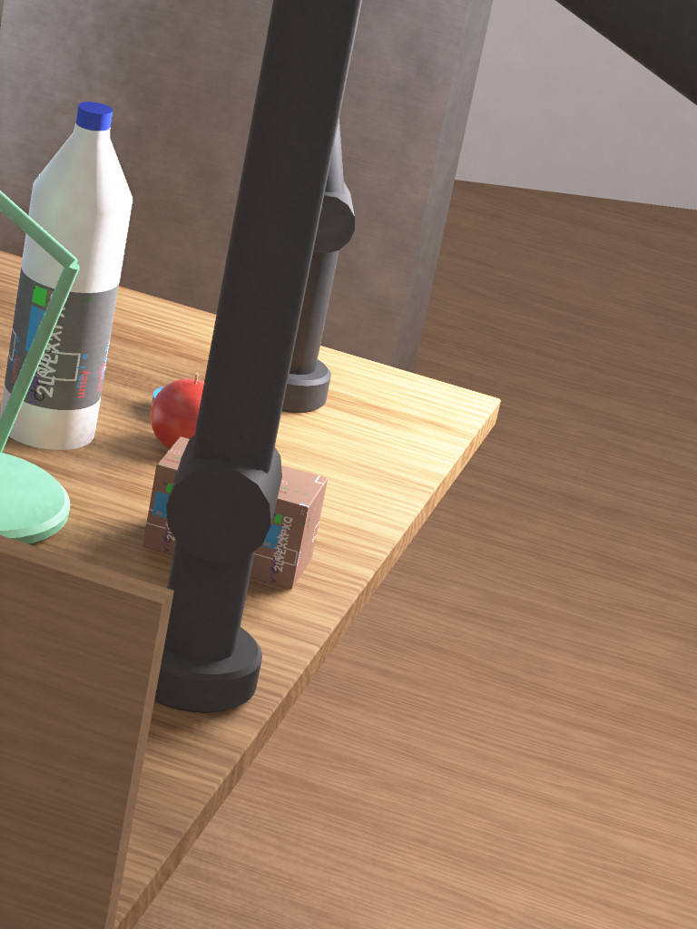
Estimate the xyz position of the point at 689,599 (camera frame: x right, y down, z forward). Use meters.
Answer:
(0.473, 0.187, 3.793)

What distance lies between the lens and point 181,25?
4.02 m

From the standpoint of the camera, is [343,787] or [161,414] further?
[343,787]

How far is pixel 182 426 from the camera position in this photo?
2.47 m

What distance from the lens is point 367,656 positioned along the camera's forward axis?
347.8cm

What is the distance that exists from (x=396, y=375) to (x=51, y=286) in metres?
0.48

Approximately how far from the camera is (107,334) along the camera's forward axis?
244.4cm

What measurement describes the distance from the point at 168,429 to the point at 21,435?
13.2cm

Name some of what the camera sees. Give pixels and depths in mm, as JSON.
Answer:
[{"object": "bottle", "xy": [79, 340], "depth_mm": 2420}]

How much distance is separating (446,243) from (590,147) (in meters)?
0.49

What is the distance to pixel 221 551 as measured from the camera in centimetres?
204.3

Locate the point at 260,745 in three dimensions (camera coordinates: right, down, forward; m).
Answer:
(-0.068, 0.217, 2.114)

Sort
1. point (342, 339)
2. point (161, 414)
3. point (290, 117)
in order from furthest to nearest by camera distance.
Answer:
point (342, 339)
point (161, 414)
point (290, 117)

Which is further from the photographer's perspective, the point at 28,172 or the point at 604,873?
the point at 28,172

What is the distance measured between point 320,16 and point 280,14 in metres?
0.03

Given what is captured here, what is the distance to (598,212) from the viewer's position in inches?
204.59

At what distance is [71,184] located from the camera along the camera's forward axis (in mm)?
2365

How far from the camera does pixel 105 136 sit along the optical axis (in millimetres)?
2371
